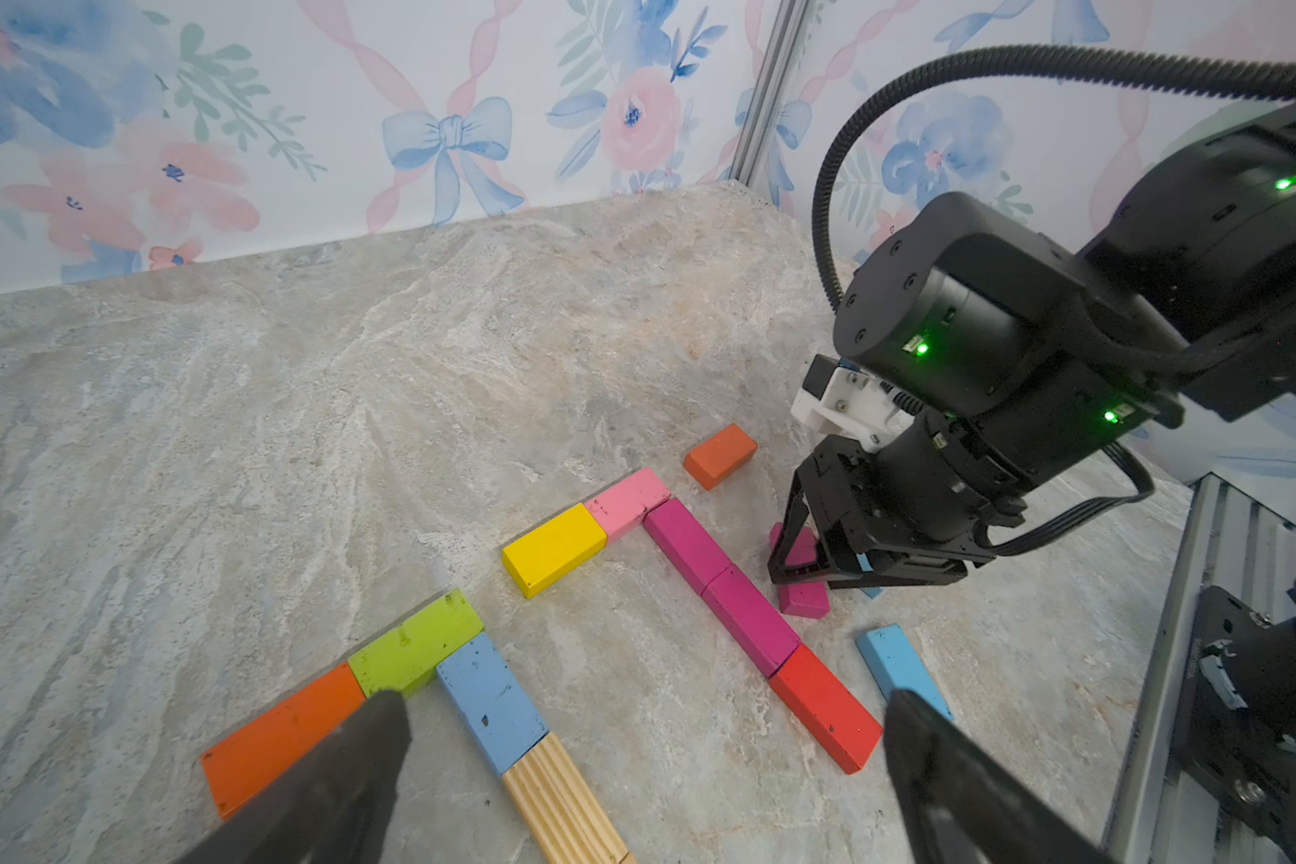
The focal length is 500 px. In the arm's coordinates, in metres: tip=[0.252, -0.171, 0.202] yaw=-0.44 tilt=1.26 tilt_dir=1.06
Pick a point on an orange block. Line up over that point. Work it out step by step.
Orange block: at (253, 757)
Where the gripper would land: (564, 855)
Error right in the image ~ -0.140 m
Error up in the image ~ 0.028 m
Image right, in the arm's axes = (cos(yaw), sin(yaw)) = (cos(-0.44), sin(-0.44)) = (0.905, -0.426)
Image up, in the arm's axes = (-sin(yaw), cos(yaw)) = (0.426, 0.905)
Move = error right * image right + error up * image up = -0.140 * (0.905, -0.426) + 0.028 * (0.426, 0.905) = (-0.115, 0.085) m
Target = tip + move = (0.252, -0.171) + (-0.115, 0.085) = (0.137, -0.086) m
Length of the move = sqrt((-0.115)**2 + 0.085**2) = 0.143 m
Lined up before moving (within 0.02 m)? 0.143 >= 0.02, so no
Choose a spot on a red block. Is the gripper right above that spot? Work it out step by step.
Red block: at (809, 688)
Where the gripper would land: (564, 855)
Error right in the image ~ 0.132 m
Error up in the image ~ 0.072 m
Image right, in the arm's axes = (cos(yaw), sin(yaw)) = (cos(-0.44), sin(-0.44)) = (0.905, -0.426)
Image up, in the arm's axes = (-sin(yaw), cos(yaw)) = (0.426, 0.905)
Move = error right * image right + error up * image up = 0.132 * (0.905, -0.426) + 0.072 * (0.426, 0.905) = (0.150, 0.009) m
Target = tip + move = (0.252, -0.171) + (0.150, 0.009) = (0.402, -0.162) m
Length of the move = sqrt(0.150**2 + 0.009**2) = 0.150 m
Lined up (within 0.02 m)? 0.150 >= 0.02, so no
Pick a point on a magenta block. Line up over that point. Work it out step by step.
Magenta block: at (734, 598)
Where the gripper would land: (564, 855)
Error right in the image ~ 0.093 m
Error up in the image ~ 0.120 m
Image right, in the arm's axes = (cos(yaw), sin(yaw)) = (cos(-0.44), sin(-0.44)) = (0.905, -0.426)
Image up, in the arm's axes = (-sin(yaw), cos(yaw)) = (0.426, 0.905)
Move = error right * image right + error up * image up = 0.093 * (0.905, -0.426) + 0.120 * (0.426, 0.905) = (0.135, 0.069) m
Target = tip + move = (0.252, -0.171) + (0.135, 0.069) = (0.387, -0.102) m
Length of the move = sqrt(0.135**2 + 0.069**2) = 0.152 m
Lined up before moving (within 0.02 m)? 0.152 >= 0.02, so no
